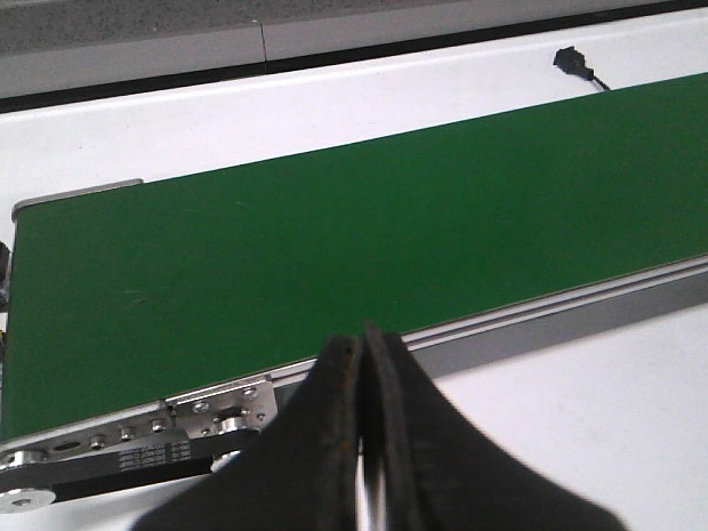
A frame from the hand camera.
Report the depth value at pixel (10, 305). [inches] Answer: 12.2
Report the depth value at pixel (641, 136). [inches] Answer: 15.2
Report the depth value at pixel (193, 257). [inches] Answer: 12.9
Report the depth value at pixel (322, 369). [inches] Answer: 4.0
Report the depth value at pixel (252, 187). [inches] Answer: 14.1
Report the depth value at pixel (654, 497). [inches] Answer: 12.6
